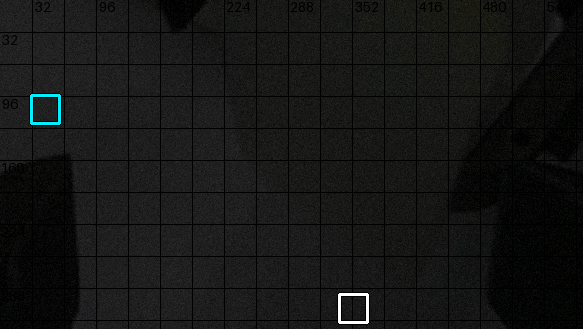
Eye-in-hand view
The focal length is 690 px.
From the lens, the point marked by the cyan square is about 32 cm away.
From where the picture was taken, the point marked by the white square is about 31 cm away.
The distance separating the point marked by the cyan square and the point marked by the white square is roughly 17 cm.
